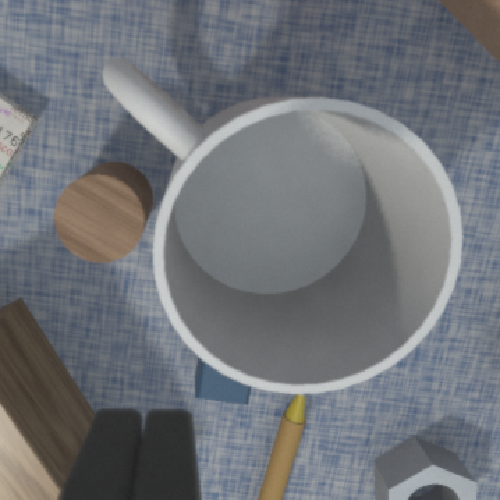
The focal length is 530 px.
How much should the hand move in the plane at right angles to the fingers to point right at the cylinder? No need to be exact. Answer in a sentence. Move 2 cm to the left and 3 cm up to align with the cylinder.
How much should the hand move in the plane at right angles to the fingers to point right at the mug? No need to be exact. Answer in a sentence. Move 5 cm to the right and 1 cm up to align with the mug.
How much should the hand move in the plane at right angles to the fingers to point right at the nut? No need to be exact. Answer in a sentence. Move 11 cm to the right and 9 cm down to align with the nut.
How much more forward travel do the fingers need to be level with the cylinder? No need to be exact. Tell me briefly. Still 9 cm.
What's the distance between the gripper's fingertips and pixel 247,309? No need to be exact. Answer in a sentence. The gap is 11 cm.
